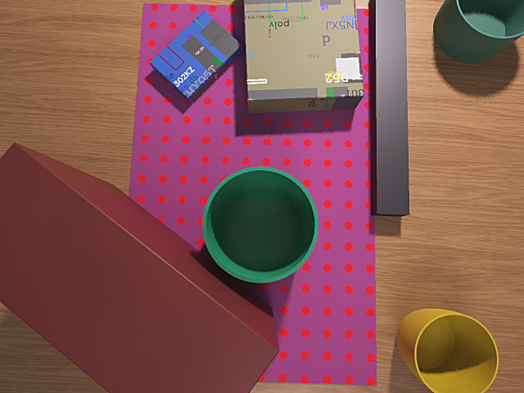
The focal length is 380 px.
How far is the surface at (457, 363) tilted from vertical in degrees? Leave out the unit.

10

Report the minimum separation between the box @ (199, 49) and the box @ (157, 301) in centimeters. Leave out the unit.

12.4

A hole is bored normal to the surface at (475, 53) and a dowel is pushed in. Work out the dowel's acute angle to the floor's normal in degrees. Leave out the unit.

86

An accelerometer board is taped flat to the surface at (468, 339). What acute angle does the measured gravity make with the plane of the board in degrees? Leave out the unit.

7

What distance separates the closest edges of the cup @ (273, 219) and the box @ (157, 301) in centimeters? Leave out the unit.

1.0

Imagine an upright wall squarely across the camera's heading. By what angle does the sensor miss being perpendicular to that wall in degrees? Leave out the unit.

8

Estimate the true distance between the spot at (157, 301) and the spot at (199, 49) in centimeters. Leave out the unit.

29.5

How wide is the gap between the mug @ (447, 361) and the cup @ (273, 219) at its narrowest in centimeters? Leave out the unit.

12.2

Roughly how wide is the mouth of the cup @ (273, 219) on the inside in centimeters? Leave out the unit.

9.2

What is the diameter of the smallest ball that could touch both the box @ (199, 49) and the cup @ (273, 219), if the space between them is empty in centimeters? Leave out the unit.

11.4

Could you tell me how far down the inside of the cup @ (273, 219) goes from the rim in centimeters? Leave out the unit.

9.0

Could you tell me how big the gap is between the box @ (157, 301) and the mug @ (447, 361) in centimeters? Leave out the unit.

12.7

